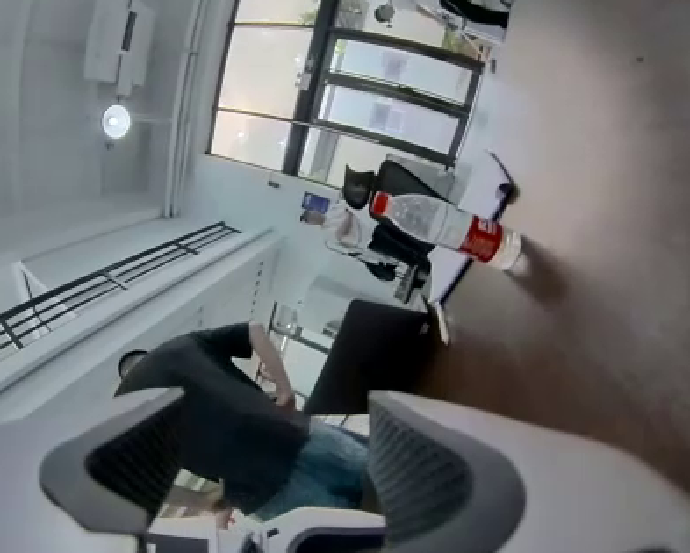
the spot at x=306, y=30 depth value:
3.1 m.
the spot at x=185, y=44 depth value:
2.8 m.
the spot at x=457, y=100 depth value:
3.4 m.
